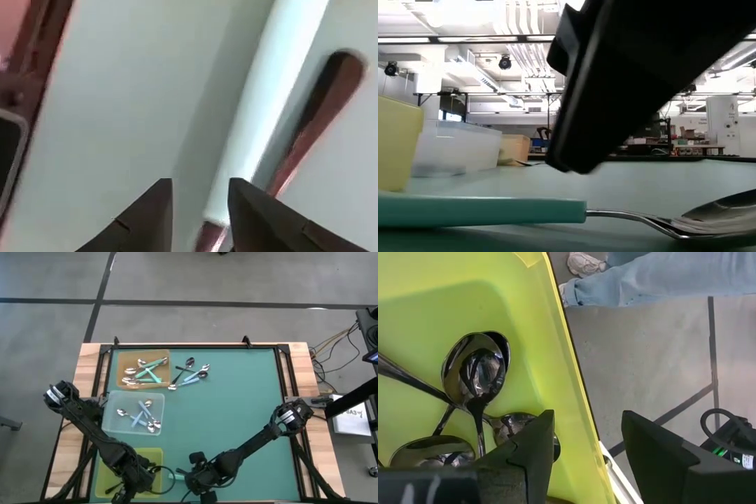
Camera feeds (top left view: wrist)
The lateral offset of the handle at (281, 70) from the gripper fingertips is 0.029 m to the right.
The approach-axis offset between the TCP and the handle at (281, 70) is 0.031 m.
